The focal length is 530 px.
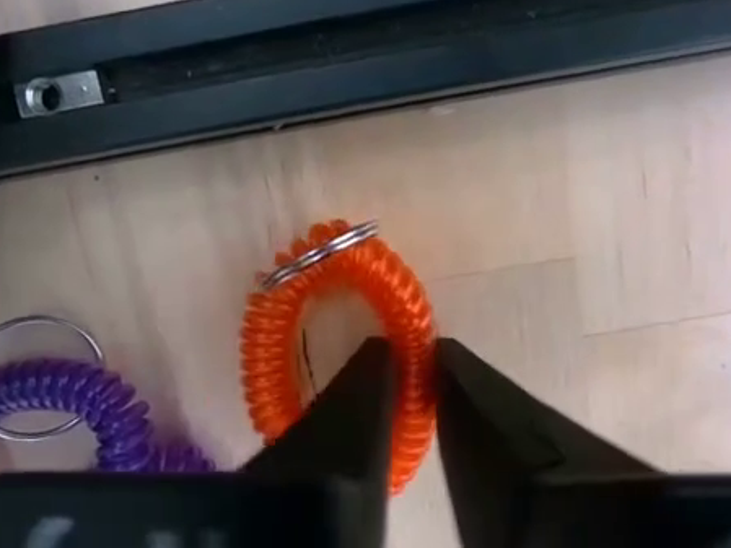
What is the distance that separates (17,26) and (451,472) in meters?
0.11

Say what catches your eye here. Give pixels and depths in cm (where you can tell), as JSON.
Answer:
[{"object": "purple keychain", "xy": [33, 417], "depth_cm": 11.2}, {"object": "orange spring keychain", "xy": [334, 360]}]

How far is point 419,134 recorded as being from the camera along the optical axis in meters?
0.10

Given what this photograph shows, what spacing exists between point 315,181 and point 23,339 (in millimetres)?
70

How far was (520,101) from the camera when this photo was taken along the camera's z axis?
0.10 m

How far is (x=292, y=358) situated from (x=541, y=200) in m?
0.06

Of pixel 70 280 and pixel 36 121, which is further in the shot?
pixel 70 280

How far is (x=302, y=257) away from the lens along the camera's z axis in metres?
0.10

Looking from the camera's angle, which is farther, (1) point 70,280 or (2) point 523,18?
(1) point 70,280

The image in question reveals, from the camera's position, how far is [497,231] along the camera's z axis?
0.343 feet

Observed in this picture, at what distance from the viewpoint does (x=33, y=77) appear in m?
0.09

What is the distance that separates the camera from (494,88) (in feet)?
0.32

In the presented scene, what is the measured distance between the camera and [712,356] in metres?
0.11

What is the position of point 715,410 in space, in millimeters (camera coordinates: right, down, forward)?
(74, 29, 110)

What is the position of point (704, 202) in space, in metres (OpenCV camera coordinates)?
(0.067, -0.014, 0.102)

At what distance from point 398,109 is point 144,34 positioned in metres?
0.05

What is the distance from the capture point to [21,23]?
0.324 ft
